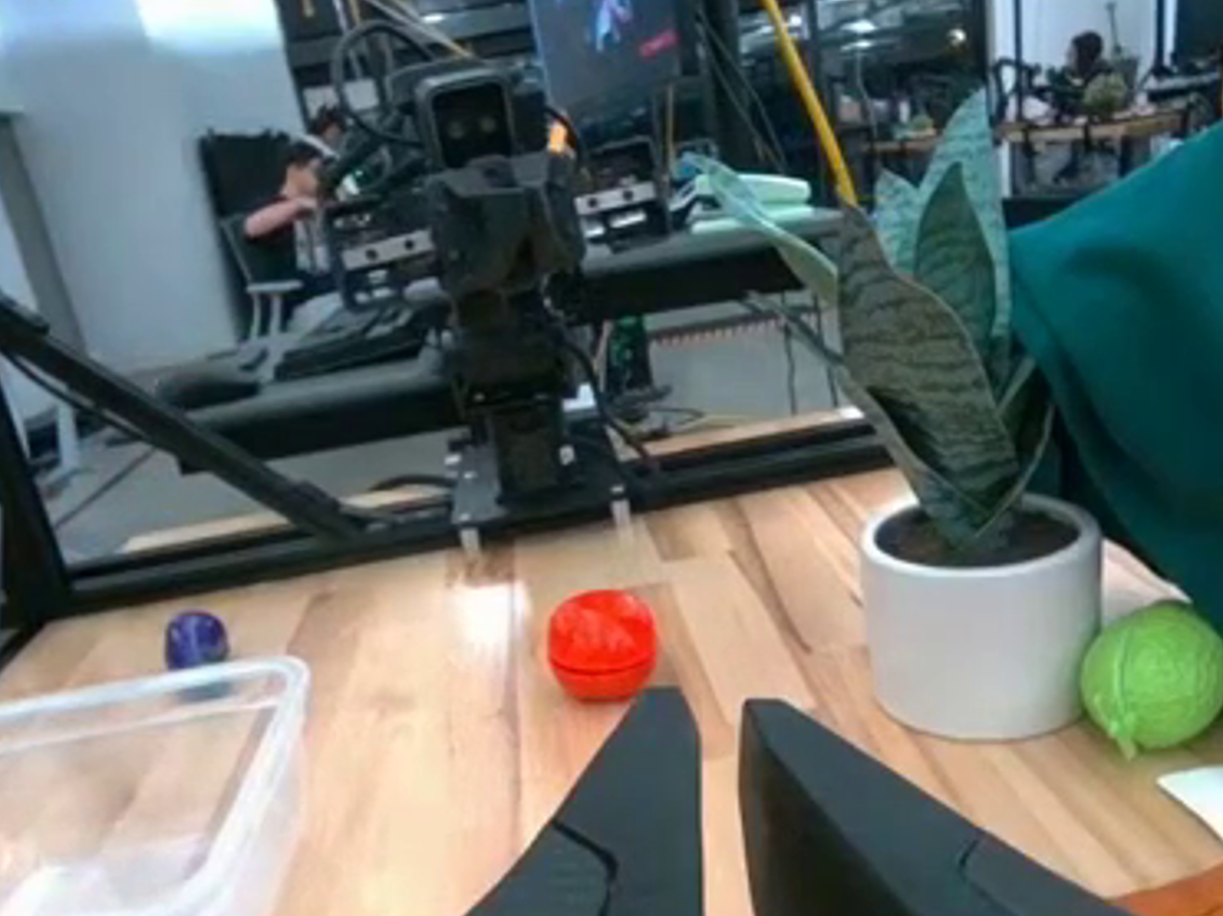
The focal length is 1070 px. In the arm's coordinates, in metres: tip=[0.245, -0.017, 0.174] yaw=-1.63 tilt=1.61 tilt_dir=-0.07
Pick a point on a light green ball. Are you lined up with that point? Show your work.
Light green ball: pixel (1158, 680)
Where the gripper would land if lowered vertically: below the picture
Gap right in the picture ≈ 0.180 m
Gap up in the picture ≈ 0.264 m
Picture right, in the arm's axes = (cos(yaw), sin(yaw)) = (cos(-1.63), sin(-1.63)) = (-0.059, -0.998)
Picture up, in the arm's axes = (-sin(yaw), cos(yaw)) = (0.998, -0.059)
Move = gap right × picture right + gap up × picture up = 0.180 × (-0.059, -0.998) + 0.264 × (0.998, -0.059) = (0.253, -0.195) m
Goal = tip + move = (0.245, -0.017) + (0.253, -0.195) = (0.498, -0.212) m
Length of the move = √(0.253² + (-0.195)²) = 0.319 m
Lined up (within 0.02 m)? 0.319 ≥ 0.02, so no
